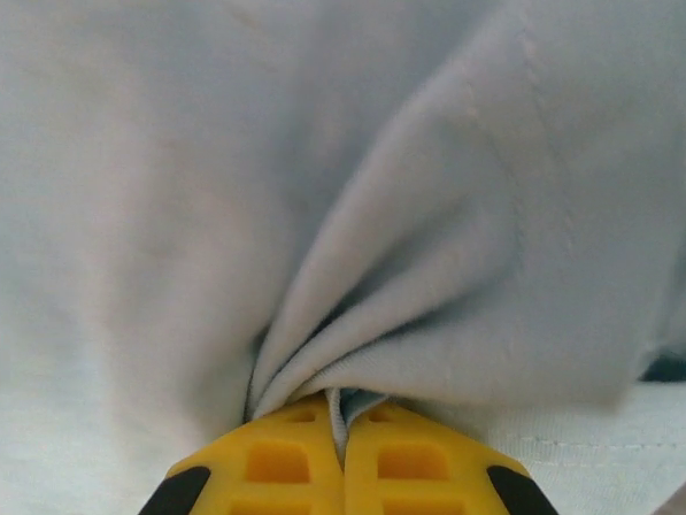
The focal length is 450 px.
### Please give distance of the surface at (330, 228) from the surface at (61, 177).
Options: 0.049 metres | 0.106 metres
0.049 metres

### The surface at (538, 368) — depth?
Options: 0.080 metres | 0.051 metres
0.080 metres

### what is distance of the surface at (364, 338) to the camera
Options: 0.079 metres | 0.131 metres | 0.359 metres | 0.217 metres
0.079 metres

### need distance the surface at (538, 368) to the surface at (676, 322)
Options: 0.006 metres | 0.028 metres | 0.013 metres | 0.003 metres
0.028 metres

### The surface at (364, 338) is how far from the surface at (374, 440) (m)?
0.017 metres

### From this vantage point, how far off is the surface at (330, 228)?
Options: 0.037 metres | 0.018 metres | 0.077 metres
0.077 metres

